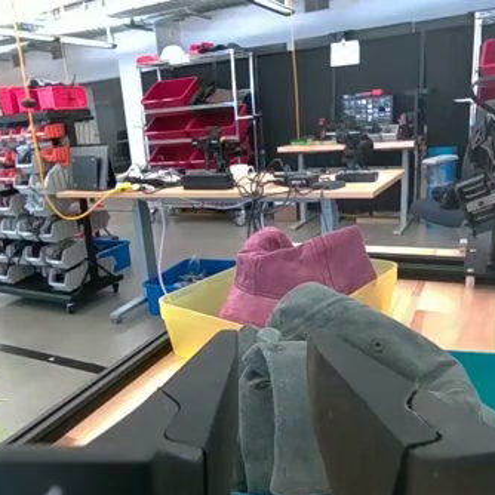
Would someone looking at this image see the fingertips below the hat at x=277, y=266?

yes

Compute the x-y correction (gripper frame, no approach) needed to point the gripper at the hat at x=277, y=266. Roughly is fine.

4 centimetres right / 11 centimetres down

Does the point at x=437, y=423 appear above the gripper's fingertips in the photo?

no

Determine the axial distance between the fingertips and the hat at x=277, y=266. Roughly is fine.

approx. 39 centimetres

